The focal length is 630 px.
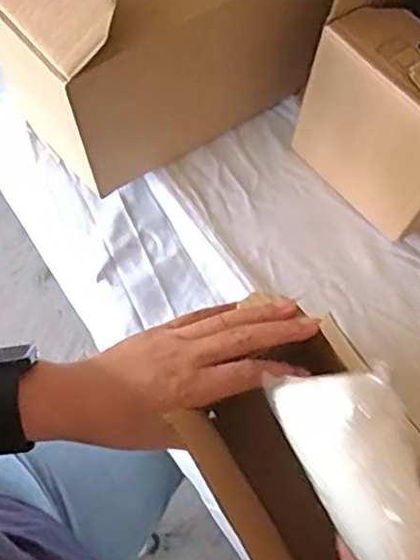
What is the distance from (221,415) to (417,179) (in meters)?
0.234

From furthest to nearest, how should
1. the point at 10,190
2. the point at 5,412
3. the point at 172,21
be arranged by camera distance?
the point at 10,190
the point at 172,21
the point at 5,412

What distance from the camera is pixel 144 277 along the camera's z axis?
54.6cm

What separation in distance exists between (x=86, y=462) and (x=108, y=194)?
24.8 cm

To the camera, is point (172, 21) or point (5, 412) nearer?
point (5, 412)

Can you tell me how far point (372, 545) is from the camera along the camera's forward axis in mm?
248

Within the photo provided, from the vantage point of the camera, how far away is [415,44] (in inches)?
17.56

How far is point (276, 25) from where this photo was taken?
0.496m

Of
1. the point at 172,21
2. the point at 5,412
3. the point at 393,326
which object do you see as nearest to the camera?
the point at 5,412

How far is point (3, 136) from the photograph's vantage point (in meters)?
0.602

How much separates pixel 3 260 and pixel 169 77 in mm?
837

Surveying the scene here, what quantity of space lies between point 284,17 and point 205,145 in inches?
5.35

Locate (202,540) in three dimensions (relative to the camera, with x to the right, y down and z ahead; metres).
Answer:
(-0.013, 0.425, 1.069)

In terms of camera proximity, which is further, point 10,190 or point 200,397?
point 10,190

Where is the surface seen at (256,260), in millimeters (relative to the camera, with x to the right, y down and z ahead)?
(40, -17, 549)

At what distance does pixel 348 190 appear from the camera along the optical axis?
55.5 cm

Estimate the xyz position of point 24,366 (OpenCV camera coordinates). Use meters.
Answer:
(-0.112, 0.052, 0.381)

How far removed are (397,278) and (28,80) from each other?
1.256 ft

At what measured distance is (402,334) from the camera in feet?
1.761

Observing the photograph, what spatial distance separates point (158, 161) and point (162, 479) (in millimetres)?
306

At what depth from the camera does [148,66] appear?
444 mm

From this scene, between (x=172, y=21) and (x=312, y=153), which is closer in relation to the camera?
(x=172, y=21)

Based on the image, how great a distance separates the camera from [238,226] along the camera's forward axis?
0.557 meters
